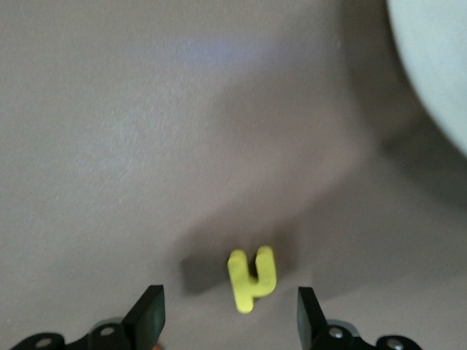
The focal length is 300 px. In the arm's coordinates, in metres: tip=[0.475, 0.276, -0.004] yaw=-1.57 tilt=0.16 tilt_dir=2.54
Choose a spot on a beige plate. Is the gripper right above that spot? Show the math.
Beige plate: at (455, 71)
Going straight down, the gripper lands at: (233, 300)
Error right in the picture ≈ 0.097 m
Error up in the picture ≈ 0.114 m
Picture right, in the arm's axes = (cos(yaw), sin(yaw)) = (cos(-1.57), sin(-1.57)) = (0.001, -1.000)
Picture up, in the arm's axes = (-sin(yaw), cos(yaw)) = (1.000, 0.001)
Move = error right × picture right + error up × picture up = 0.097 × (0.001, -1.000) + 0.114 × (1.000, 0.001) = (0.114, -0.097) m
New position = tip + move = (0.475, 0.276) + (0.114, -0.097) = (0.589, 0.179) m
Distance to move = √(0.114² + (-0.097)²) = 0.150 m
Lined up (within 0.02 m)? 0.150 ≥ 0.02, so no
